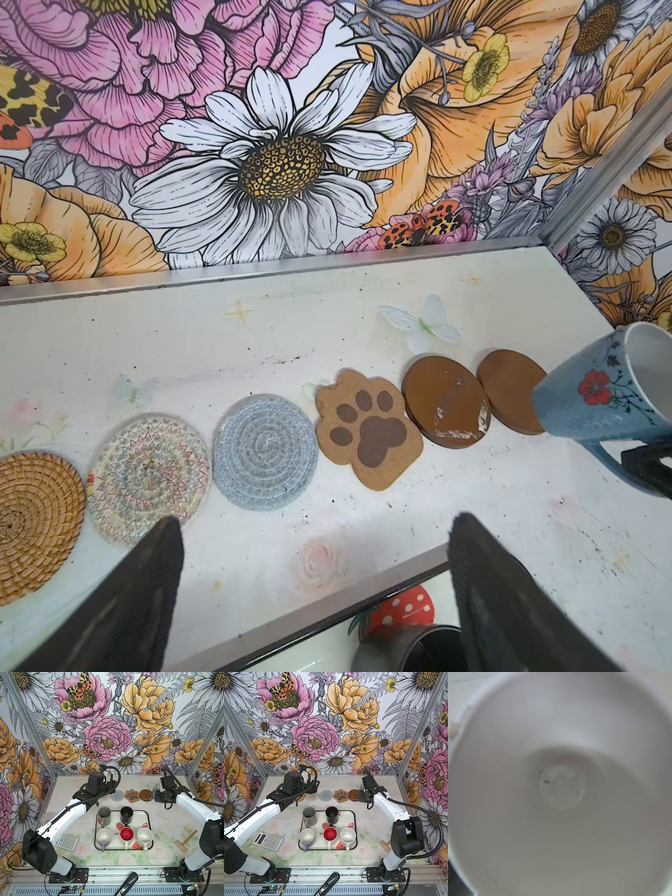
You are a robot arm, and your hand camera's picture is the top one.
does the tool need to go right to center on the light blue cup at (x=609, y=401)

yes

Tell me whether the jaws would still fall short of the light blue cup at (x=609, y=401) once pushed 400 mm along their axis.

no

